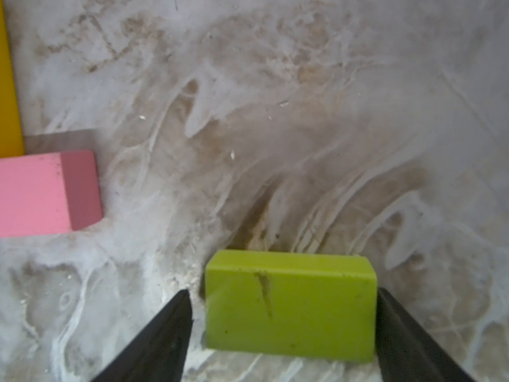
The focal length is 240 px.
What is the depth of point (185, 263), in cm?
10.3
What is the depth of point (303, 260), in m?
0.091
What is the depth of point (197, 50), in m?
0.096
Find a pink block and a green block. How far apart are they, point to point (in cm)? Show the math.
Pink block: at (33, 194), depth ≈ 9.0 cm
Green block: at (293, 304), depth ≈ 8.5 cm
Offset in the image plane ≈ 10.3 cm
Depth offset = 9.0 − 8.5 = 0.5 cm
Straight-line distance = √(offset in the image plane² + depth offset²) = √(10.3² + 0.5²) = 10.3 cm
